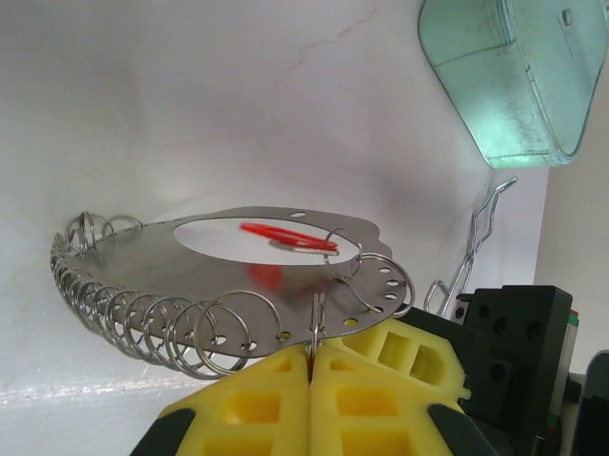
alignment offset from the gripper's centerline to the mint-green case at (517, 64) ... 20cm to the right, 6cm up
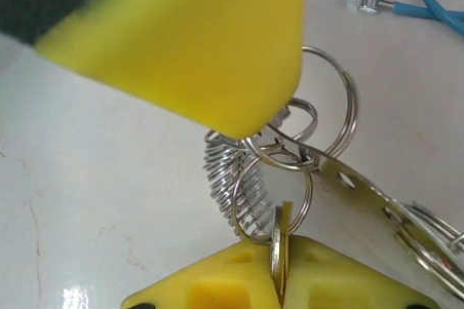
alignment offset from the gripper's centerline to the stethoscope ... 8cm to the right, 1cm up
